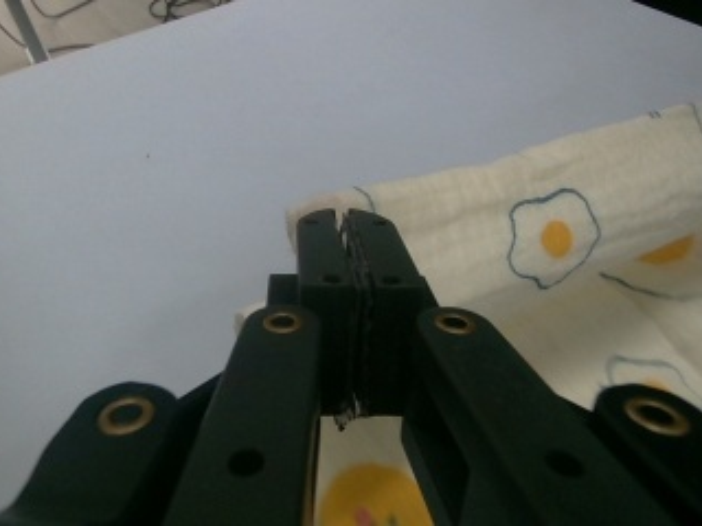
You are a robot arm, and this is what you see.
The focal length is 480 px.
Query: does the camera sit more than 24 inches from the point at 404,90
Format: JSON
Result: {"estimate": false}
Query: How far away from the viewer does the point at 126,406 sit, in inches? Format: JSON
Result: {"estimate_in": 2.4}
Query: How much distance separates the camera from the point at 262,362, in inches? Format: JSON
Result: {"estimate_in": 2.7}
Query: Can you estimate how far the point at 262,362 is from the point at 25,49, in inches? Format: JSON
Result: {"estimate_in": 69.4}
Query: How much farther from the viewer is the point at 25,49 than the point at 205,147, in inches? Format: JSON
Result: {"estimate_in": 44.1}
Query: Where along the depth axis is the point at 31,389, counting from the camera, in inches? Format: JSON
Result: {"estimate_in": 6.3}
